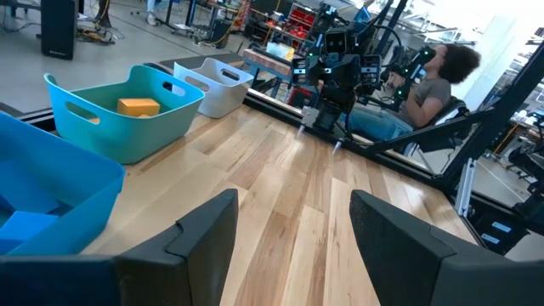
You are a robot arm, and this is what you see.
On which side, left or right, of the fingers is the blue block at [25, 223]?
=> Left.
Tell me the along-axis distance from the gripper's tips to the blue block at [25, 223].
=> Approx. 3.4 in.
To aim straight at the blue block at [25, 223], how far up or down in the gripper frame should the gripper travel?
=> 2.7 in down.
